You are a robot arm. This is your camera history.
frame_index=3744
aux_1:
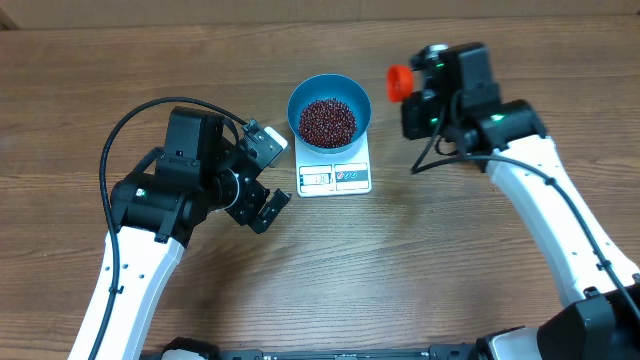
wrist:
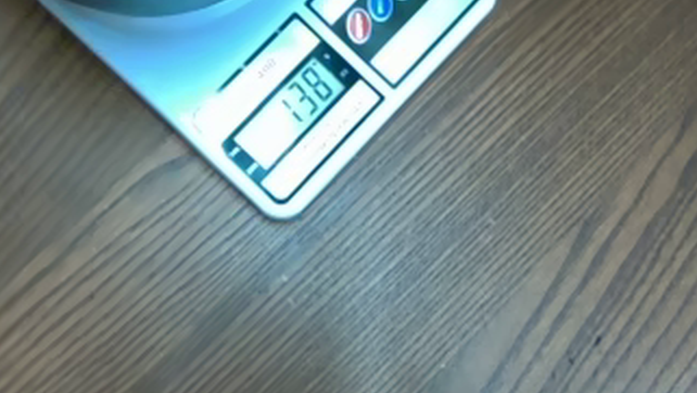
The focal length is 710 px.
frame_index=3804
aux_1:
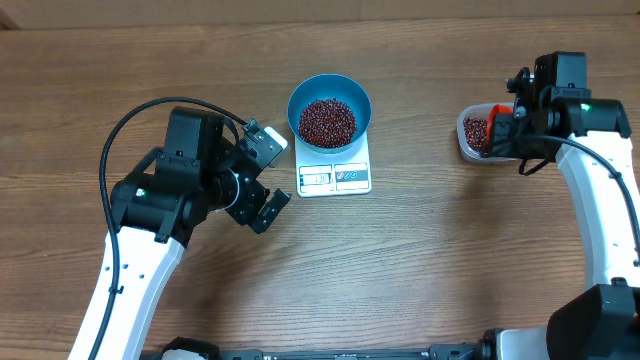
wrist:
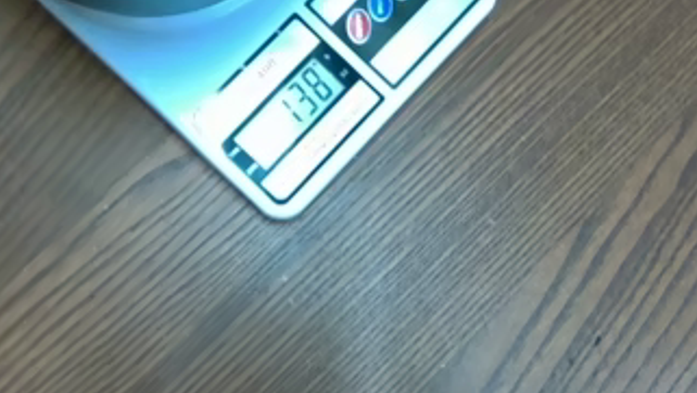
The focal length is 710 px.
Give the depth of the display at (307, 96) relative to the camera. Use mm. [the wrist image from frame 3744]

About 313 mm

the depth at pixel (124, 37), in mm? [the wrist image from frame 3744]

About 306 mm

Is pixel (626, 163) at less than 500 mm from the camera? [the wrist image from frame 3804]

Yes

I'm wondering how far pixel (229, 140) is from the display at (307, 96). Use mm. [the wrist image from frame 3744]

About 40 mm

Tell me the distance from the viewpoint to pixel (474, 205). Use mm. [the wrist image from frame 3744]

About 330 mm

